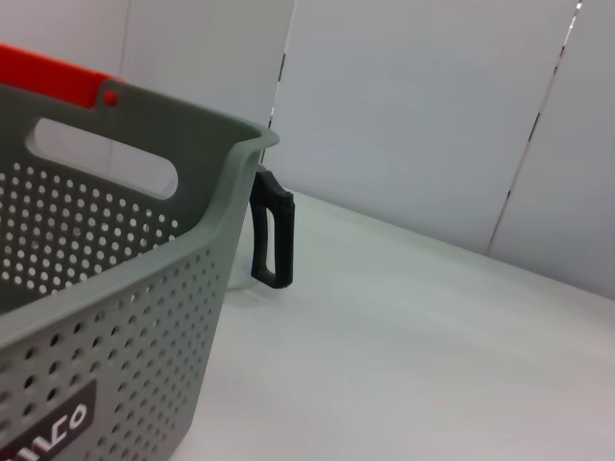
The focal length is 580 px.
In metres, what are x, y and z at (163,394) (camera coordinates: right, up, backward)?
(-0.067, -0.078, -0.287)

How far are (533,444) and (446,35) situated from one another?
1.930 ft

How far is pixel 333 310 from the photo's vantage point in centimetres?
57.9

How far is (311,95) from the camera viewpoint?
91.8 centimetres

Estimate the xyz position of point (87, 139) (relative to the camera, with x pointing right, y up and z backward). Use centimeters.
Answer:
(-21.1, 9.3, -58.4)

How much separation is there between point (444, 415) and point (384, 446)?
76mm

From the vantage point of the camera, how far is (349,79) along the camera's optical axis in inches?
35.17

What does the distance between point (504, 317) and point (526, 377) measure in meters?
0.13

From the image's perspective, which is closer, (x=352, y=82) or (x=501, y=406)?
(x=501, y=406)

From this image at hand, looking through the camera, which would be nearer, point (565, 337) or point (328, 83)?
point (565, 337)

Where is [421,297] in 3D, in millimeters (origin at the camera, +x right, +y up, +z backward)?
(137, -72, -666)

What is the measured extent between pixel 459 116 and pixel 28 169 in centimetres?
63.7

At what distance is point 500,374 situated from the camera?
21.37 inches

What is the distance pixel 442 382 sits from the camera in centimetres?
50.2

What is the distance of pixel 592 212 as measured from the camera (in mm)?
837

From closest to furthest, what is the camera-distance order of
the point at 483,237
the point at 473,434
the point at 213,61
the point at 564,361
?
the point at 473,434 < the point at 564,361 < the point at 213,61 < the point at 483,237

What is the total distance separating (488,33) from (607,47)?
0.15m

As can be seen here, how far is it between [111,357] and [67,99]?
212 millimetres

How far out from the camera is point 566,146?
0.82 meters

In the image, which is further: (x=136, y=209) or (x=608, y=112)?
(x=608, y=112)

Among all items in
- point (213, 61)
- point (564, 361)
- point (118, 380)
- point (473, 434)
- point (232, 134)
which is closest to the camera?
point (118, 380)

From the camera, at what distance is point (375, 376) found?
484mm

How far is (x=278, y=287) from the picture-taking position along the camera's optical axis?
1.800ft
